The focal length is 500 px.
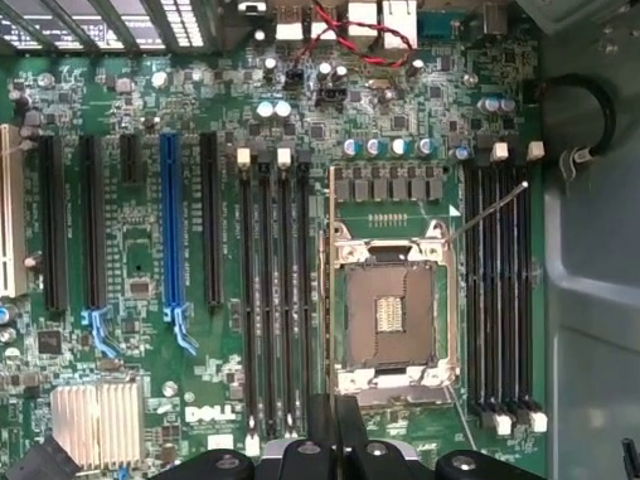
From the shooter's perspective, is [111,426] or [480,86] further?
[480,86]

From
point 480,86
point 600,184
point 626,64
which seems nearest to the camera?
point 626,64

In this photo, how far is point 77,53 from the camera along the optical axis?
251 mm

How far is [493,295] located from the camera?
28.7 centimetres

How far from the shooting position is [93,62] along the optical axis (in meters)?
0.254

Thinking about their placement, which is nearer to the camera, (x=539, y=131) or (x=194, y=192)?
(x=194, y=192)

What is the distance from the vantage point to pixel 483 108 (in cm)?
28.0

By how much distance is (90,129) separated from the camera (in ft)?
0.838

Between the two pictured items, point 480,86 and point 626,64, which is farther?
point 480,86

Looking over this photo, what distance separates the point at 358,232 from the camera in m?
0.278

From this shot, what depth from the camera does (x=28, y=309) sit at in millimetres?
255

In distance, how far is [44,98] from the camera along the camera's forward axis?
0.252 metres

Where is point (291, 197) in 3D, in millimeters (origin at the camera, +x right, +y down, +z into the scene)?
(-16, -24, 271)

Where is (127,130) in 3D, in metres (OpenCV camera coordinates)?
(-0.103, -0.059, 0.259)

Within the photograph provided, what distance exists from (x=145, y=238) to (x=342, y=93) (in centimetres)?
13.2

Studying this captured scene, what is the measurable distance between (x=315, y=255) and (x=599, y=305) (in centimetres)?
14.5

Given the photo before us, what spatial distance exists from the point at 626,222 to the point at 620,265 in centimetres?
2.1

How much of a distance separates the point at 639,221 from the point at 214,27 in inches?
8.41

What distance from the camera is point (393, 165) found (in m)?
0.278

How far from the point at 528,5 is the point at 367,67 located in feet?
0.278

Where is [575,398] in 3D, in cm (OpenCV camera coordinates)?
(13.8, 8.6, 27.6)

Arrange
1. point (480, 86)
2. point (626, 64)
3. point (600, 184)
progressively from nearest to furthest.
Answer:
1. point (626, 64)
2. point (600, 184)
3. point (480, 86)

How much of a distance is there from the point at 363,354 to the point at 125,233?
0.479 feet
